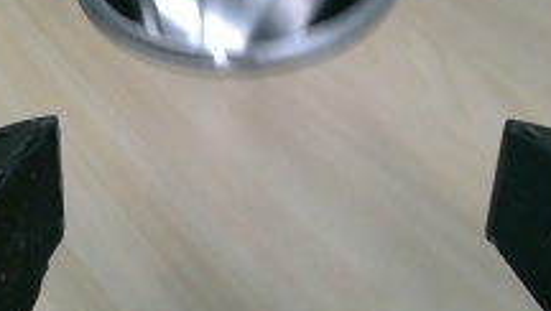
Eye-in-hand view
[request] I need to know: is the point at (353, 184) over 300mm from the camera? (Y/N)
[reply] N
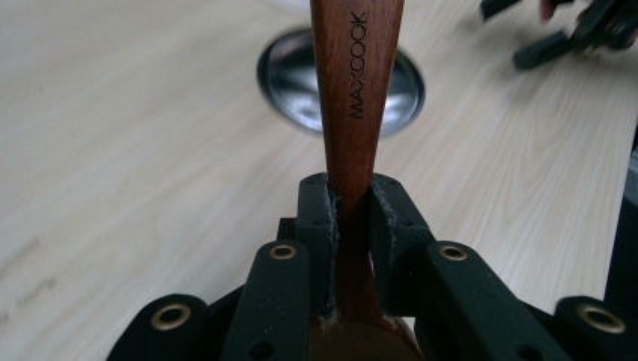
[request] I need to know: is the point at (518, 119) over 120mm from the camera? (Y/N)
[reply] Y
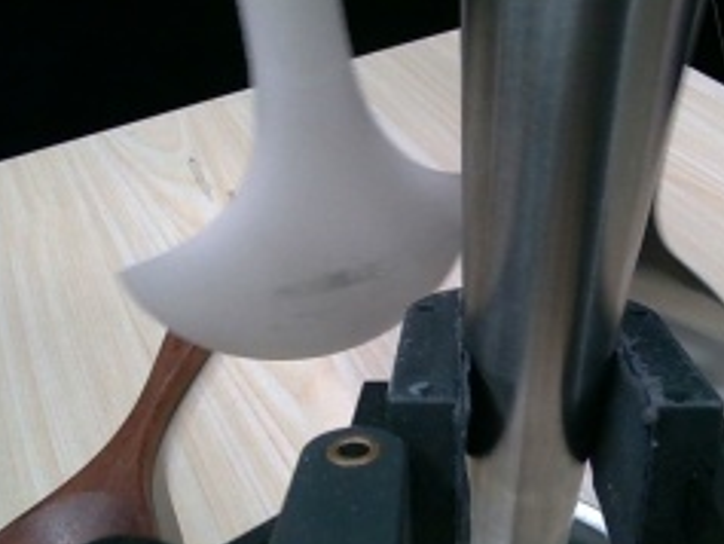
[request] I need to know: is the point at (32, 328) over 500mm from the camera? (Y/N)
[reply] N
